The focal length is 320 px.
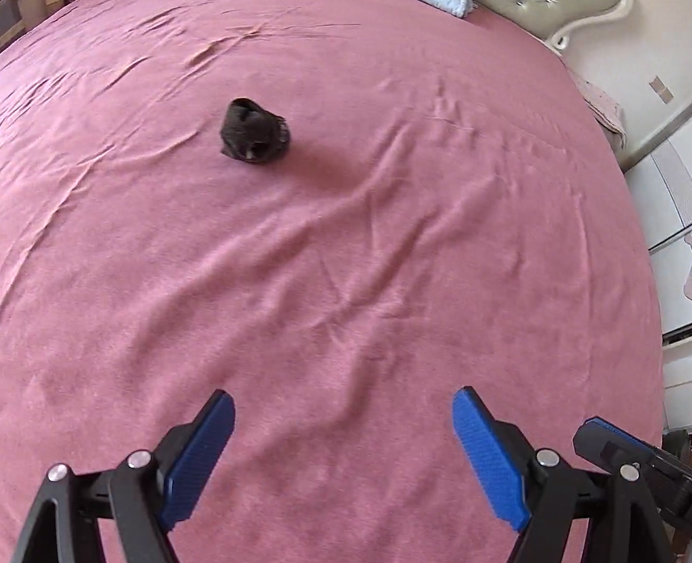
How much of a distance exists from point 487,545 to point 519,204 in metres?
0.39

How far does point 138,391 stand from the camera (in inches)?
7.30

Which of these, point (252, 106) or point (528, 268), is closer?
point (252, 106)

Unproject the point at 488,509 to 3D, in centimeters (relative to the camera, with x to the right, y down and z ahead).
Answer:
(12.9, 19.8, 21.2)

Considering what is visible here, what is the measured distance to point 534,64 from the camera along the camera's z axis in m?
0.76

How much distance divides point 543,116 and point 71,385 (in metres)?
0.87

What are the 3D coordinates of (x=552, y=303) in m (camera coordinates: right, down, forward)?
(0.244, 0.021, 0.324)

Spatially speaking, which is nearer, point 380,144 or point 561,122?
point 380,144

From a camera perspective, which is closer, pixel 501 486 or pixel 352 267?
pixel 501 486

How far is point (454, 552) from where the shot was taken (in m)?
0.19

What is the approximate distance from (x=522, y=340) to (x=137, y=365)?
0.35 metres

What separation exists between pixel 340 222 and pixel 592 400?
36.2 cm

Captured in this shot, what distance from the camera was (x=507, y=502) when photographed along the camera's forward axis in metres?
0.06

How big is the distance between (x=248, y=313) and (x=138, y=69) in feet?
1.37

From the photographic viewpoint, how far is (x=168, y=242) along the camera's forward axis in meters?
0.24

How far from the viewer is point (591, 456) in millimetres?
106

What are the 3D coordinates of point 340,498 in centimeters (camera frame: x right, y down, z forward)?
(-0.4, 15.5, 19.4)

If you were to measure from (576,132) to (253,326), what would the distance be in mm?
862

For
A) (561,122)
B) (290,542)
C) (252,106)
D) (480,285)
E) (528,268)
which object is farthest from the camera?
(561,122)

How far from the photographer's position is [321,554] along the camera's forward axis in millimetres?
171

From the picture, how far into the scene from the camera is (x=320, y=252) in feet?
0.88

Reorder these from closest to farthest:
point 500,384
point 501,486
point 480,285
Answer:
point 501,486, point 500,384, point 480,285

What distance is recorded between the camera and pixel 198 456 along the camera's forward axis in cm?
7.9
